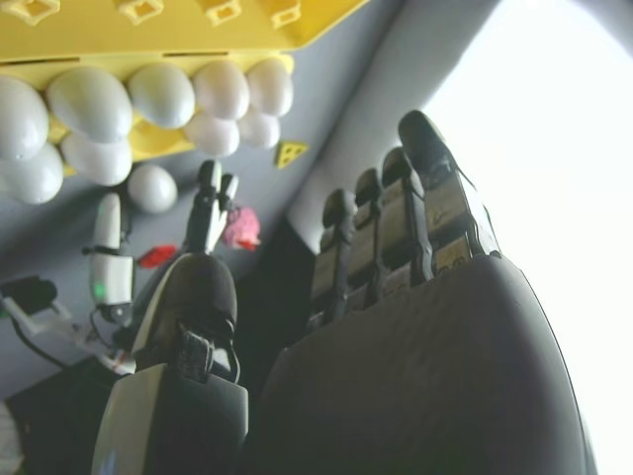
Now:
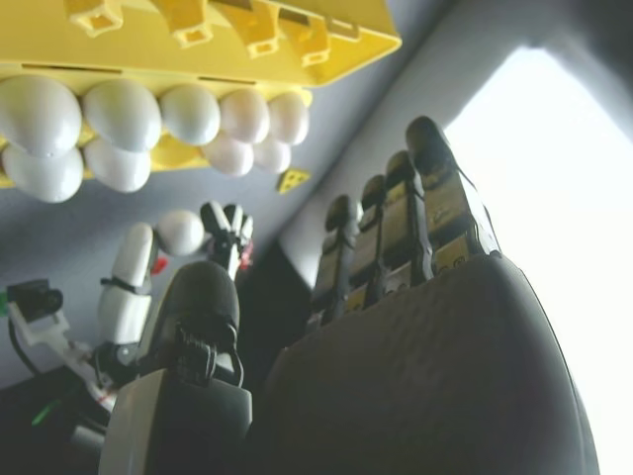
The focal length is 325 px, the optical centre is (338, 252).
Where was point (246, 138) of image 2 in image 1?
[227, 115]
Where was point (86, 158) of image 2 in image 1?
[64, 155]
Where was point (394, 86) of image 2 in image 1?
[386, 39]
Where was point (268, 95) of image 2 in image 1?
[245, 65]
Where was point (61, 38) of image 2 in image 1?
[8, 30]
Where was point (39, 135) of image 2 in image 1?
[4, 137]
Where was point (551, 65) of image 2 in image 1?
out of view
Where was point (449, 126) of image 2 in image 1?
[447, 79]
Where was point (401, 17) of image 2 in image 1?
out of view
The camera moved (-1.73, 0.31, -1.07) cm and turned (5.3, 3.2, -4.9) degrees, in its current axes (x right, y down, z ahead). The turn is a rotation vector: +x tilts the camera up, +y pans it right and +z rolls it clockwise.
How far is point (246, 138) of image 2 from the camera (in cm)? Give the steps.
Match in image 1: (227, 115)
Lens distortion: small
Corrected for the turn = (227, 115) rotated by (-5.3, -3.2, 4.9) degrees = (221, 137)
Disparity in x = 221 − 246 = -25 px
Pixels from centre = 221 − 338 = -117 px
Depth = (focal length × move right − pixels from centre × move ahead) ÷ disparity = (325 × (-1.73) − (-117) × (-1.07)) ÷ (-25) = (-562.25 − 125.19) ÷ (-25) = -687.44 ÷ (-25) = 27.5 cm
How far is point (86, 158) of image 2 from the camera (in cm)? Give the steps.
Match in image 1: (64, 155)
Lens distortion: small
Corrected for the turn = (64, 155) rotated by (-5.3, -3.2, 4.9) degrees = (48, 159)
Disparity in x = 48 − 86 = -38 px
Pixels from centre = 48 − 338 = -290 px
Depth = (focal length × move right − pixels from centre × move ahead) ÷ disparity = (325 × (-1.73) − (-290) × (-1.07)) ÷ (-38) = (-562.25 − 310.3) ÷ (-38) = -872.55 ÷ (-38) = 23.0 cm
